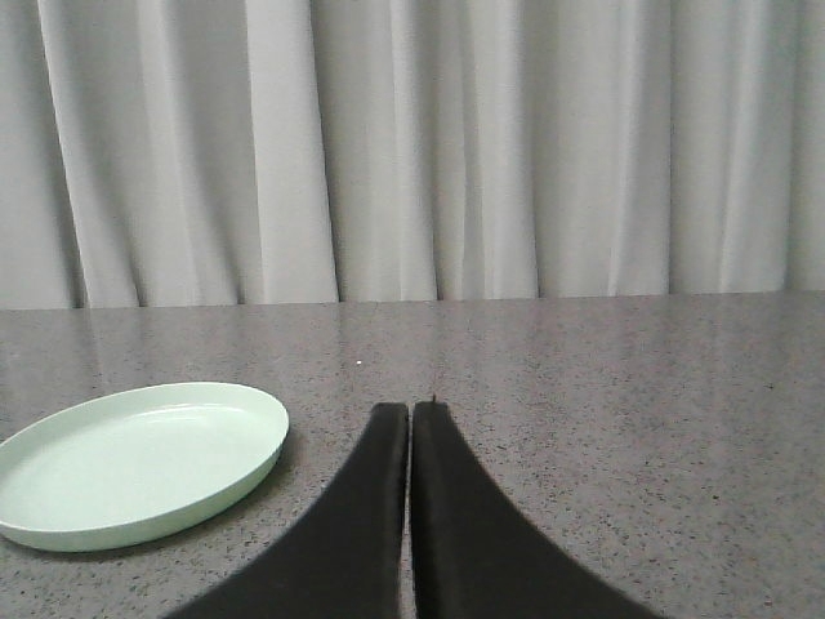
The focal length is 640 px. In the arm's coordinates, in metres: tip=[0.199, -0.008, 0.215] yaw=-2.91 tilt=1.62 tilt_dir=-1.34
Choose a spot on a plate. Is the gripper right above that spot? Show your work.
Plate: at (124, 470)
Where the gripper would land: (414, 576)
Offset right in the image ≈ -0.177 m
Offset up in the image ≈ 0.237 m
Image right, in the arm's axes = (cos(yaw), sin(yaw)) = (cos(-2.91), sin(-2.91)) = (-0.973, -0.230)
Image up, in the arm's axes = (-sin(yaw), cos(yaw)) = (0.230, -0.973)
Move = offset right · image right + offset up · image up = -0.177 · (-0.973, -0.230) + 0.237 · (0.230, -0.973) = (0.227, -0.190) m
Goal = tip + move = (0.199, -0.008) + (0.227, -0.190) = (0.426, -0.198) m
Distance to move = √(0.227² + (-0.190)²) = 0.296 m
Lined up (within 0.02 m)? 0.296 ≥ 0.02, so no
